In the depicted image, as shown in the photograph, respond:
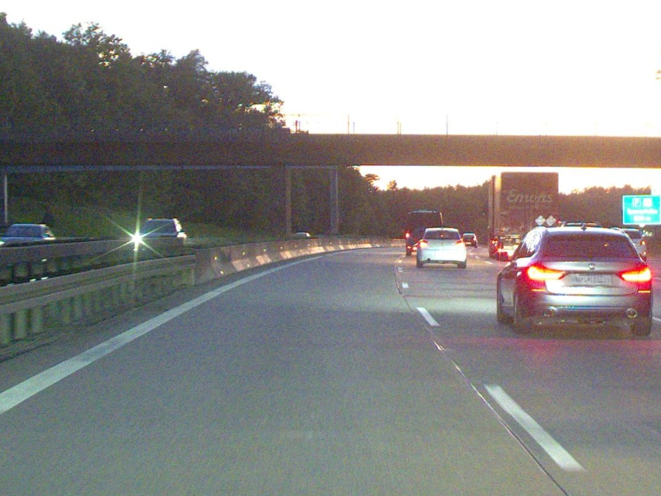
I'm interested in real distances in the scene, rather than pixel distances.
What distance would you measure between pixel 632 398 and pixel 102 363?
5772mm

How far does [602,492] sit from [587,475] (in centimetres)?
88

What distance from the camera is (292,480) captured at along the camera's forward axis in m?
11.8

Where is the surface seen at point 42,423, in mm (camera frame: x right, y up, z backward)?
(-2060, -1242, -14646)

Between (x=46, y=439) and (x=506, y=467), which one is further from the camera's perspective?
(x=46, y=439)

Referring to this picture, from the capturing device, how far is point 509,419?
1525 cm

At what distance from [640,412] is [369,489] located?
514 centimetres

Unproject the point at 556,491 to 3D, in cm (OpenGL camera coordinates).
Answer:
(125, -134, -1132)

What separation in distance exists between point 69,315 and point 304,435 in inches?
595

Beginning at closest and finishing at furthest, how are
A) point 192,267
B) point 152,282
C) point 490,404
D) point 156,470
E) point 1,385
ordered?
point 156,470
point 490,404
point 1,385
point 152,282
point 192,267

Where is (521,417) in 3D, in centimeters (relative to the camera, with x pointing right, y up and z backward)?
(144, -128, -1551)

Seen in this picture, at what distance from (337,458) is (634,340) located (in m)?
13.7

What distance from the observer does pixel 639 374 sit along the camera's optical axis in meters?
19.9

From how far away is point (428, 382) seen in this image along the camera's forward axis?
18595mm

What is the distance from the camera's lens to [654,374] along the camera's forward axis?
19912 millimetres

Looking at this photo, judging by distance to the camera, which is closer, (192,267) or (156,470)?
(156,470)

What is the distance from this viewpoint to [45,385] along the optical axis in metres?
17.8

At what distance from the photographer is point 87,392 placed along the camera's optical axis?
17.2 meters

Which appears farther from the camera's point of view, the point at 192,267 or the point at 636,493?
the point at 192,267

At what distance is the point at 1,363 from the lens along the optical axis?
2051 cm

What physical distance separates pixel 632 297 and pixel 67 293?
7.09 m

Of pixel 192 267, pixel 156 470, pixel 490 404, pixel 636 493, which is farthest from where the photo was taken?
pixel 192 267

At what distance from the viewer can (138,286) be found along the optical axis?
37.3 metres
